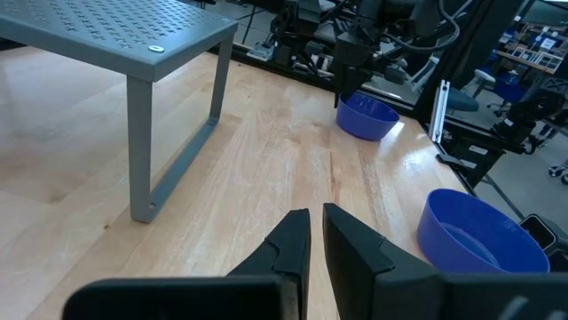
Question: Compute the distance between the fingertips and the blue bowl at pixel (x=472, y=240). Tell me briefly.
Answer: Around 341 mm to the blue bowl at pixel (x=472, y=240).

